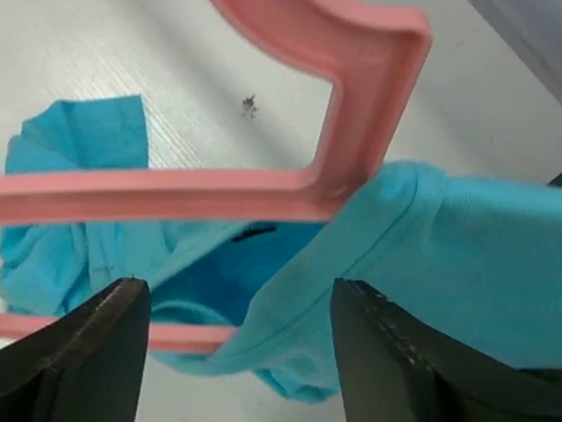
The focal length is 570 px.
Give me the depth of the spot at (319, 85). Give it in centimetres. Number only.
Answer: 53.4
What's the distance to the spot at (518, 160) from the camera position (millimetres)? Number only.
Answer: 575
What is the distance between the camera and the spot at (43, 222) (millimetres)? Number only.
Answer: 153
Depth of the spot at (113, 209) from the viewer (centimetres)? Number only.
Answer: 14.9
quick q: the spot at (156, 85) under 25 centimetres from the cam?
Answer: No.
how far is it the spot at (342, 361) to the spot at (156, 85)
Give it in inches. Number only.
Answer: 16.0
